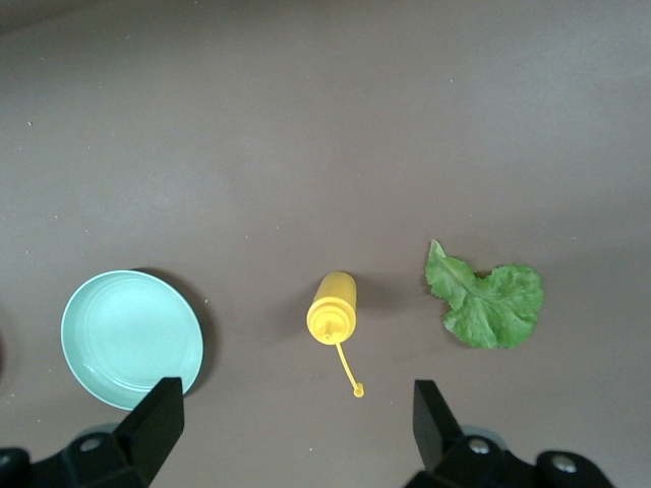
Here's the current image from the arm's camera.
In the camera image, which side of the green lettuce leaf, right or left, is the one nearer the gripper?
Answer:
left
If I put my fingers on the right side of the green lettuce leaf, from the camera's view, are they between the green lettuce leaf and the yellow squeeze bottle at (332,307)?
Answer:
no
